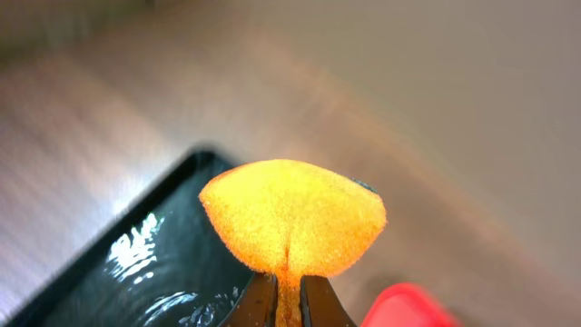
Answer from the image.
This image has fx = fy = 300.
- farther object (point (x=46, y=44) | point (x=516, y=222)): point (x=516, y=222)
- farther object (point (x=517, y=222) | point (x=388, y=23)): point (x=517, y=222)
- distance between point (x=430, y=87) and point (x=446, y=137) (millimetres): 88
